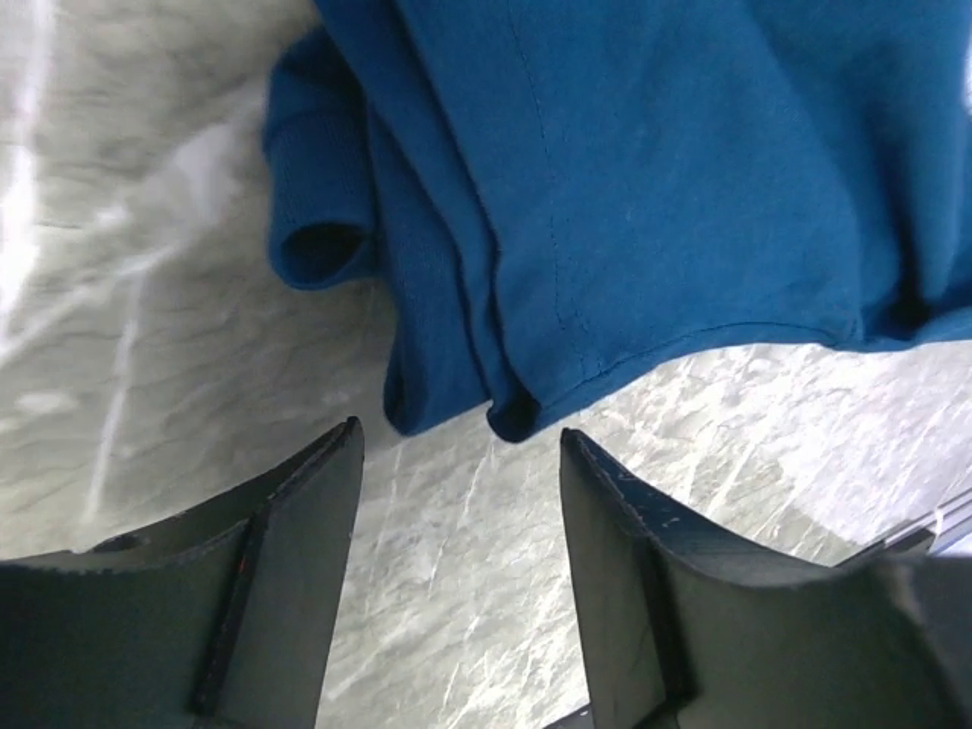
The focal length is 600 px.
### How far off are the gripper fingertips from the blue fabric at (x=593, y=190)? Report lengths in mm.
The blue fabric at (x=593, y=190) sits 67mm from the gripper's fingertips.

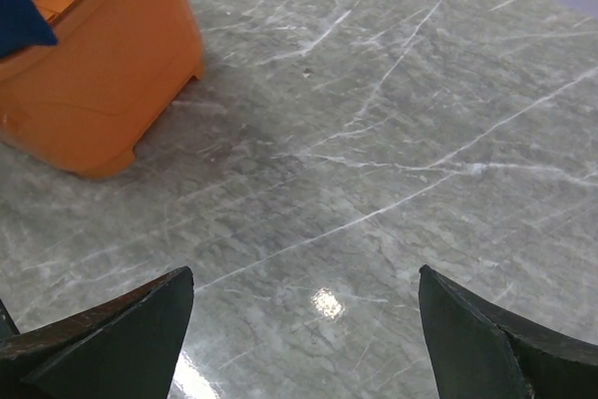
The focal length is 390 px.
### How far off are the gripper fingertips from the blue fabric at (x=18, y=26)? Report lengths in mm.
The blue fabric at (x=18, y=26) sits 291mm from the gripper's fingertips.

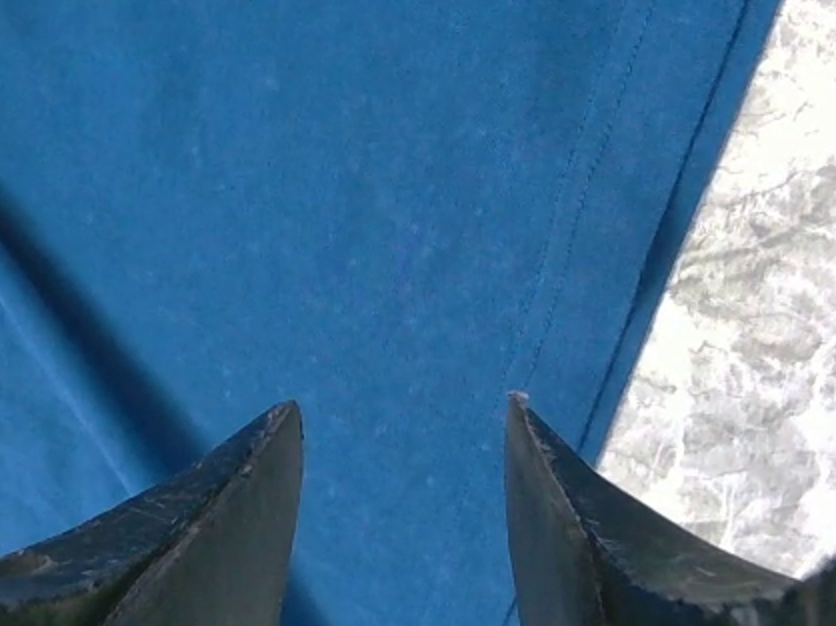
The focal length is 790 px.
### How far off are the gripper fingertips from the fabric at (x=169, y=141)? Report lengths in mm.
The fabric at (x=169, y=141) sits 141mm from the gripper's fingertips.

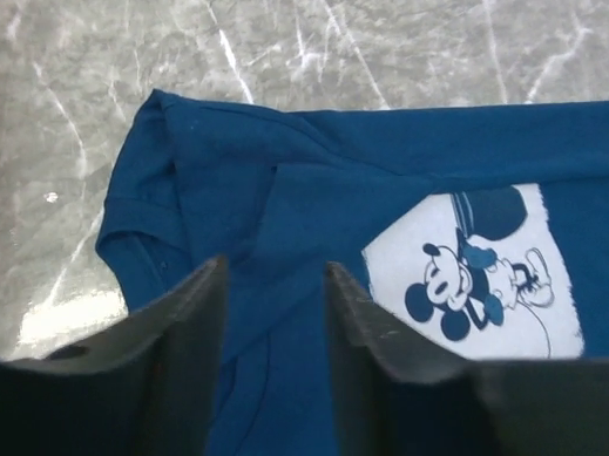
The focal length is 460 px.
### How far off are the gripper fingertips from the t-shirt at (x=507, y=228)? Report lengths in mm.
The t-shirt at (x=507, y=228) sits 300mm from the gripper's fingertips.

